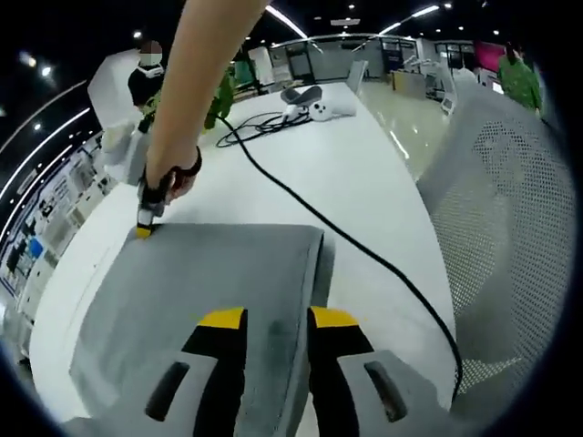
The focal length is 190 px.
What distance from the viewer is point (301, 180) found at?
0.941 ft

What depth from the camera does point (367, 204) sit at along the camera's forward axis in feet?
0.722

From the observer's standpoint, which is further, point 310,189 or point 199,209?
point 199,209

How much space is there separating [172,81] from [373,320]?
0.261 meters

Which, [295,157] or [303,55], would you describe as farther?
[303,55]

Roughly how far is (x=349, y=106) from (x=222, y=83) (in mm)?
399

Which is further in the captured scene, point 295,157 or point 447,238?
point 295,157

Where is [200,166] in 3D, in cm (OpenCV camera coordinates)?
(-11.7, -7.6, 24.0)

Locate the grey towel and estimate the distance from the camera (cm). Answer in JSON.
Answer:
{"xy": [209, 291], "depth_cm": 17.4}

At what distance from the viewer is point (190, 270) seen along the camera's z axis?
0.197 meters

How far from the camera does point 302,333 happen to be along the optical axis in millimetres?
129

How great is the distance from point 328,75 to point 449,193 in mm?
6431

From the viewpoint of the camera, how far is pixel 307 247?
182 millimetres

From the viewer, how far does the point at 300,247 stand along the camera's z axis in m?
0.185

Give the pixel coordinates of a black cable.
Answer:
(364, 250)

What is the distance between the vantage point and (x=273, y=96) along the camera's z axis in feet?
3.902

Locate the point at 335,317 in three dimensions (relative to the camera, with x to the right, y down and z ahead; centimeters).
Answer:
(2.7, 5.2, 9.3)

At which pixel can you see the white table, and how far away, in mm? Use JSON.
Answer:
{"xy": [364, 173], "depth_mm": 266}

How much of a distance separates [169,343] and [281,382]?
11.5 cm

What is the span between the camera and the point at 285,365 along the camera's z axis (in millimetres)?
114
